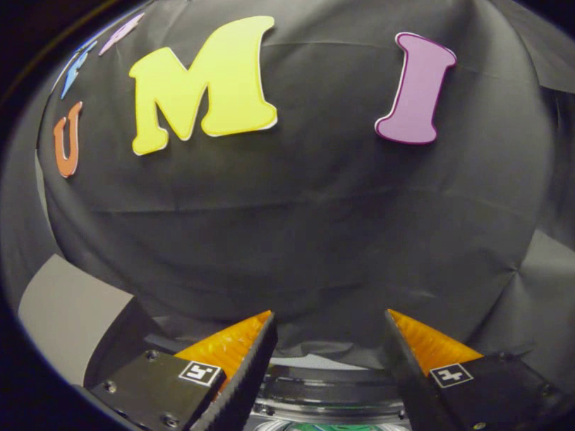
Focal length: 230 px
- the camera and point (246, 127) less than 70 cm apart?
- yep
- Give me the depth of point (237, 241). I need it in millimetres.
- The range from the camera to point (237, 241) is 545 mm.
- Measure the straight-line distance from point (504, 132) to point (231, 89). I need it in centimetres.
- The real-world distance between point (504, 132) and point (231, 89) is approximately 52 cm.
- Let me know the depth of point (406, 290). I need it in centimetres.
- Point (406, 290) is at a depth of 52 cm.
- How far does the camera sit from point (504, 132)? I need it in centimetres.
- From the viewpoint of this photo, point (504, 132) is 25 cm away.
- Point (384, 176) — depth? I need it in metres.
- The distance from the camera to point (384, 176) is 0.40 m.
